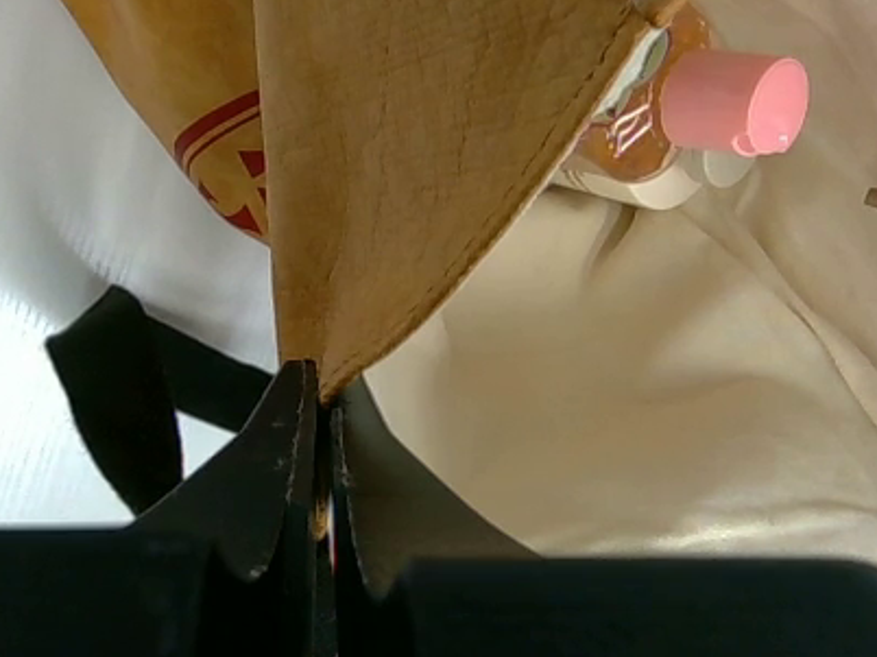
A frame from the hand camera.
For the pink cap, is its width over 7.1 cm?
Answer:
nope
Length of the pink cap? (Unit: cm)
Answer:
4.2 cm
What is the Euclidean distance between the bottle at pixel column 679, row 129 and the pink cap at pixel column 727, row 99? (Unit: cm)
Answer:
2.0 cm
I'd like the distance from the camera to the pink cap. (Unit: cm)
Answer:
25.1 cm
Estimate the camera's range to the bottle. (Unit: cm)
Answer:
26.9 cm
